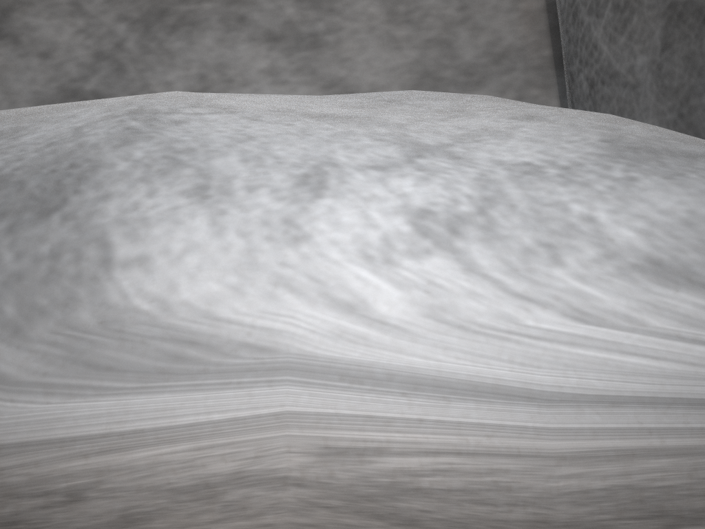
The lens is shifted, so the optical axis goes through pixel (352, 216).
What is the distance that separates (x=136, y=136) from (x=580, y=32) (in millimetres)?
298

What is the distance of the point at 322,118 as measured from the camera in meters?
0.23

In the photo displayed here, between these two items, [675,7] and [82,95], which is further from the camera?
[82,95]

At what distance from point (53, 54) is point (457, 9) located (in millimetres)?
296

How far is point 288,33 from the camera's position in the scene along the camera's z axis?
0.44m

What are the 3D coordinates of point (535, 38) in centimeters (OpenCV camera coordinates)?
(13, -13, 43)

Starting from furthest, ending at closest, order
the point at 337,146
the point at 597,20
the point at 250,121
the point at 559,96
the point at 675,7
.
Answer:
the point at 559,96
the point at 597,20
the point at 675,7
the point at 250,121
the point at 337,146

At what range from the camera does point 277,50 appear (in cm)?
44

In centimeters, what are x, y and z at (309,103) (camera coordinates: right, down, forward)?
(-2, -5, 28)

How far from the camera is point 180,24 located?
44cm

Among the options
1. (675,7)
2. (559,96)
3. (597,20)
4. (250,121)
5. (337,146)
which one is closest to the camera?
(337,146)

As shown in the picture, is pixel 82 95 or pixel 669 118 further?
pixel 82 95

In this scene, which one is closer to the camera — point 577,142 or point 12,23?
point 577,142

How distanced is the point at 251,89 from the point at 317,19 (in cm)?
7

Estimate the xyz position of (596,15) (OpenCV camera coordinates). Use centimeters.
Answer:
(15, -12, 37)

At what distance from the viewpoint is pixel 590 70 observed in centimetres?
38

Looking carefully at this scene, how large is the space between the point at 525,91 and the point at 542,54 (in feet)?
0.09

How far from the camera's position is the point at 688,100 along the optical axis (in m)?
0.32

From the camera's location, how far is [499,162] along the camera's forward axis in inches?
7.7

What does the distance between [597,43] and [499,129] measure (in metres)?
0.19

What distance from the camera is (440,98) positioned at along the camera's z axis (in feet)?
1.01

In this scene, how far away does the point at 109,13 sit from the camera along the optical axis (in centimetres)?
44

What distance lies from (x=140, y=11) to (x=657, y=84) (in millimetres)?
350
